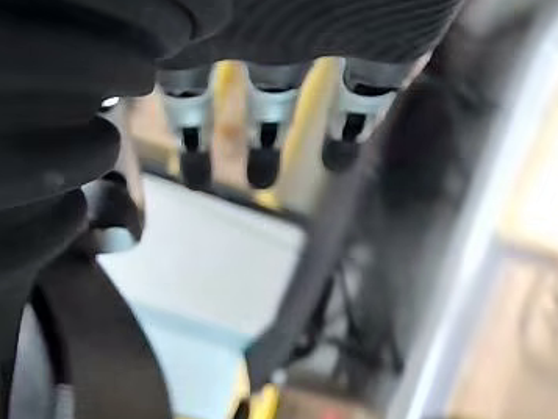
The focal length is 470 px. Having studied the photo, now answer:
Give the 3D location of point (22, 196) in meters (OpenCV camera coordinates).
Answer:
(-0.033, -0.002, 0.057)

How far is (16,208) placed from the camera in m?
0.06

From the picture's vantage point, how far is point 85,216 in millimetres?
80

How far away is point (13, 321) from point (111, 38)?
5.9 centimetres

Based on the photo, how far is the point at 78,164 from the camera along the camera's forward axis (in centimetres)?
6.4

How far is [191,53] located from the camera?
9.1cm

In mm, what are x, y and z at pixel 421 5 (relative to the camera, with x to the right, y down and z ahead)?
(22, -32, 83)

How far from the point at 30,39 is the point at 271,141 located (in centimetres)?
11.4

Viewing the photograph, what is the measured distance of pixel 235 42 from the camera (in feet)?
0.28

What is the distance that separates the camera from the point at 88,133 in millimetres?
65

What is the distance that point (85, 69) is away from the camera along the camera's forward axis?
0.193 ft

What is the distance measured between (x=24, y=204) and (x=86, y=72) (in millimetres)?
20

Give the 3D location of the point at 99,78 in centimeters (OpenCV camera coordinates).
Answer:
(-2.4, -1.7, 6.2)

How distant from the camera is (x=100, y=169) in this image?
0.228ft

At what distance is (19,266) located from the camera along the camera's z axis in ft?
0.21
